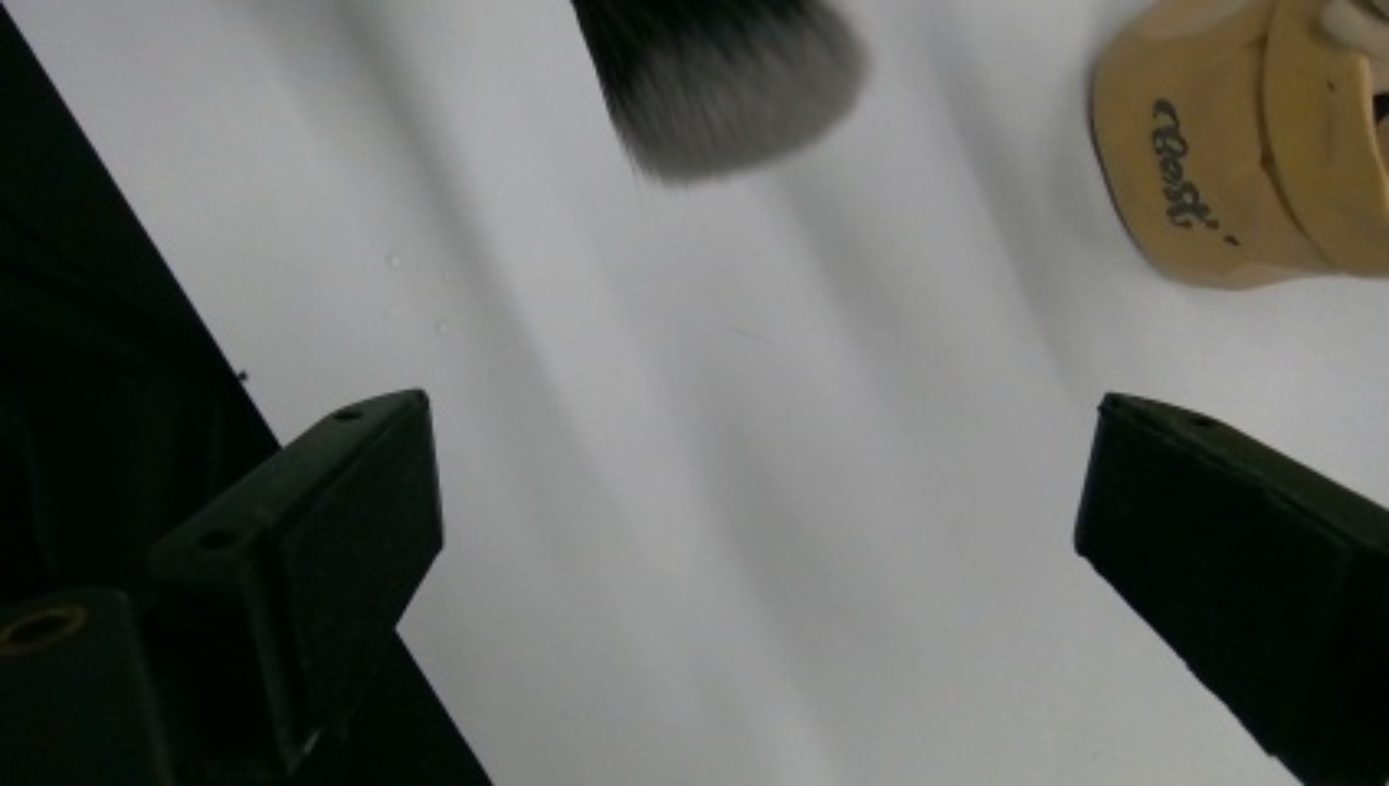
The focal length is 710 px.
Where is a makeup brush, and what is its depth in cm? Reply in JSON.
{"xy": [696, 132], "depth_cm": 19.7}
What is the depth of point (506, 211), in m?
0.20
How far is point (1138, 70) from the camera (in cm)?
17.9
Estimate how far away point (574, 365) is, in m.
0.20
